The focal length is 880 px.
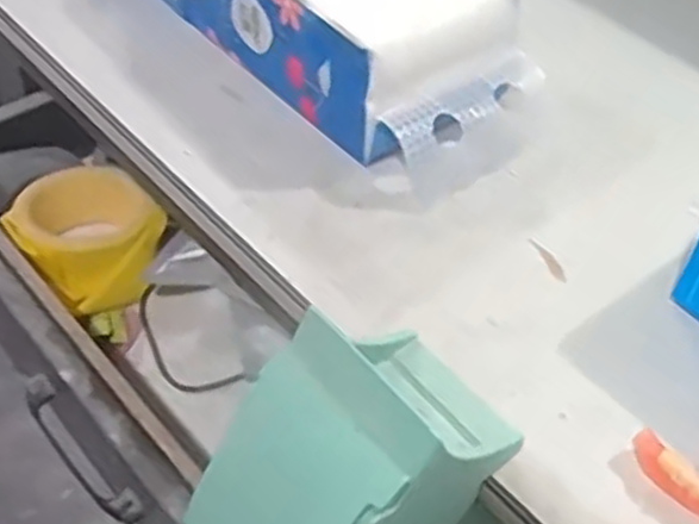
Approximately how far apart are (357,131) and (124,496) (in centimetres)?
25.6

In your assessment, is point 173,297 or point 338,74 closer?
point 338,74

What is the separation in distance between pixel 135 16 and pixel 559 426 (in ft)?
1.31

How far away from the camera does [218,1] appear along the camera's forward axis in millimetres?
552

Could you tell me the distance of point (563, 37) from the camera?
1.991 ft

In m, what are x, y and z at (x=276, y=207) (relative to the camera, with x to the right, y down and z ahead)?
(-0.039, -0.030, 0.488)

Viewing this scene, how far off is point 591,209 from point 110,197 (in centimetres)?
37.4

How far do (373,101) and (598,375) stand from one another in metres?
0.19

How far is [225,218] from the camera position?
0.48m

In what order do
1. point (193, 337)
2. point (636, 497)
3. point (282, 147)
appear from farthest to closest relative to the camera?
point (193, 337) > point (282, 147) > point (636, 497)

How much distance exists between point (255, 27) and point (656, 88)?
0.896 feet

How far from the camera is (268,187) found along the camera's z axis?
500mm

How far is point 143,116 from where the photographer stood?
52.7cm

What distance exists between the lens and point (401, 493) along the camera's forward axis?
0.31 m

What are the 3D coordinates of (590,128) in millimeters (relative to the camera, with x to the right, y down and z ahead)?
(151, -84, 539)

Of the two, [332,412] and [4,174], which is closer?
[332,412]

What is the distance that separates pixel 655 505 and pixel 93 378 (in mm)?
326

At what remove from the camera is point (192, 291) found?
0.70 m

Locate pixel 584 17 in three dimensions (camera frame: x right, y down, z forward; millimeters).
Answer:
(179, -186, 656)

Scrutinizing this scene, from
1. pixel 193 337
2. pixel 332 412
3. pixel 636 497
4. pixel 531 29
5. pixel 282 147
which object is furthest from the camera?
pixel 193 337

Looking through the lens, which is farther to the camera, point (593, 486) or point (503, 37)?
point (503, 37)

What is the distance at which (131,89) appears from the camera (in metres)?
0.55

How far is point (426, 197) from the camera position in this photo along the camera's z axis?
0.50 m
